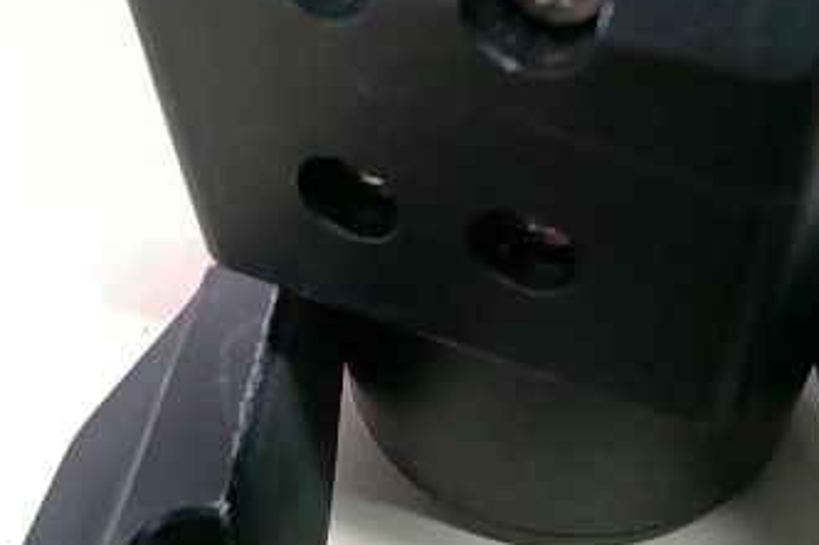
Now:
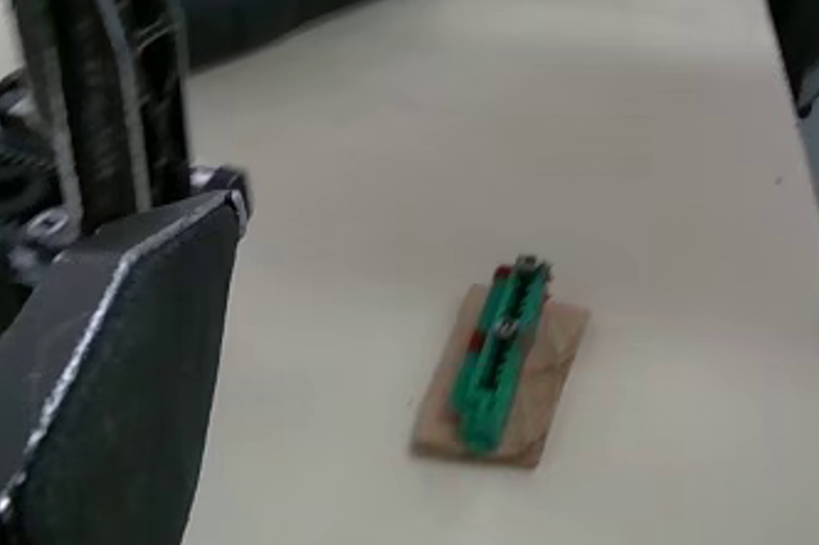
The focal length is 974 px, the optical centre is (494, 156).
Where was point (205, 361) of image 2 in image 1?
on the gripper
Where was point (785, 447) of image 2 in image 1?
out of view
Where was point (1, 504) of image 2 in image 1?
on the gripper
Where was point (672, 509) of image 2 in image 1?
out of view
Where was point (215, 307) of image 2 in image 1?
on the gripper
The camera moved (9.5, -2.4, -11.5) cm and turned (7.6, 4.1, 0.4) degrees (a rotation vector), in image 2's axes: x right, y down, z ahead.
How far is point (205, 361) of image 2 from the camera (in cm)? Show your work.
Match in image 1: it moves with the camera, so can't triangulate
Estimated depth ≈ 9.0 cm
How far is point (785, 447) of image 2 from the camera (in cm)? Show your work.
Match in image 1: out of view, so can't triangulate
Estimated depth ≈ 21.6 cm
